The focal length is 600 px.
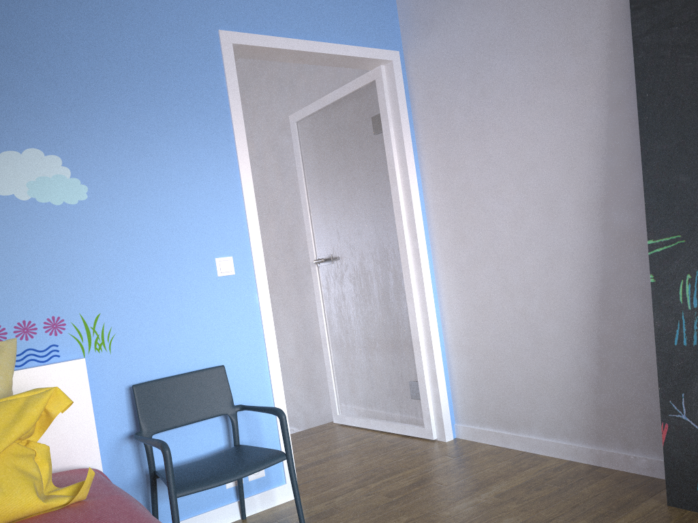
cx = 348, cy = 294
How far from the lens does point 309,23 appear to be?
294cm

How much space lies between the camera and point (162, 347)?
2.46 m

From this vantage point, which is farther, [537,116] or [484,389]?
[484,389]

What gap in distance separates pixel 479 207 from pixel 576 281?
0.63 metres

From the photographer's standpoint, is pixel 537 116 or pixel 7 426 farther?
pixel 537 116

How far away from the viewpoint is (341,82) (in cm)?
376

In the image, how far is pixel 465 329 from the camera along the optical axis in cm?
317

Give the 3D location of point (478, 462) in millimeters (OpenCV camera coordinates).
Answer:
(620, 800, 2882)

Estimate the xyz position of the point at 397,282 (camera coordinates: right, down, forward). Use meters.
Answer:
(0.27, -0.07, 3.40)

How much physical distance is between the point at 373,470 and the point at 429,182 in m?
1.53

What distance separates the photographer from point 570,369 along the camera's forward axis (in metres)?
2.67

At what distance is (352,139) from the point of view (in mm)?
3538

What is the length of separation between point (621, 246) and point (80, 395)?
214 cm

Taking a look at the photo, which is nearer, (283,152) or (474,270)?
(474,270)

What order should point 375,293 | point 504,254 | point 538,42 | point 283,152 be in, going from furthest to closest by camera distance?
point 283,152, point 375,293, point 504,254, point 538,42

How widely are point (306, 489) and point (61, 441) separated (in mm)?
1143

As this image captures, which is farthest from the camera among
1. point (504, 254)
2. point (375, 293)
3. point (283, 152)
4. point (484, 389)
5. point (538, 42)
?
point (283, 152)

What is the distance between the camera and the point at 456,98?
9.86 ft

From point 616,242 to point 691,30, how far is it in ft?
2.57

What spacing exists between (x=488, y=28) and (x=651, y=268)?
4.49ft

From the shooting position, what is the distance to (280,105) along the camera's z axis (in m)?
4.42

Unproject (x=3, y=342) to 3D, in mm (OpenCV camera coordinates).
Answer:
(-1164, 160, 2031)

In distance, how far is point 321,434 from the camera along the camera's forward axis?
3833 millimetres
